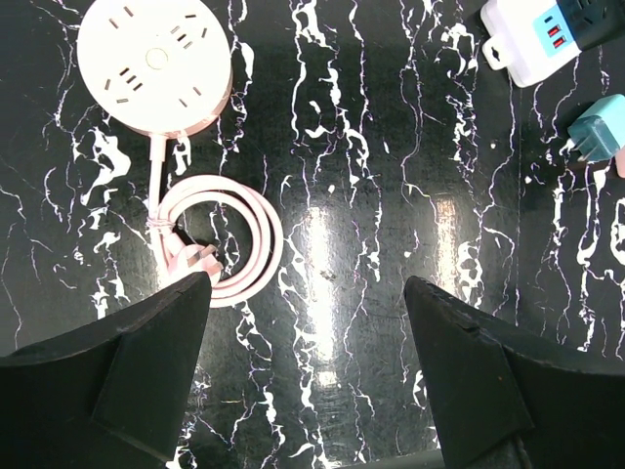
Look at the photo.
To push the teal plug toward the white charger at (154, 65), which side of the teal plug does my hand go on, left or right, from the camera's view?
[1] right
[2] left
1
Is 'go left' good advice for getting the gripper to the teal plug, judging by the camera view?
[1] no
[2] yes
1
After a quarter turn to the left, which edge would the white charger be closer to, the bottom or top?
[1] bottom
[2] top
1
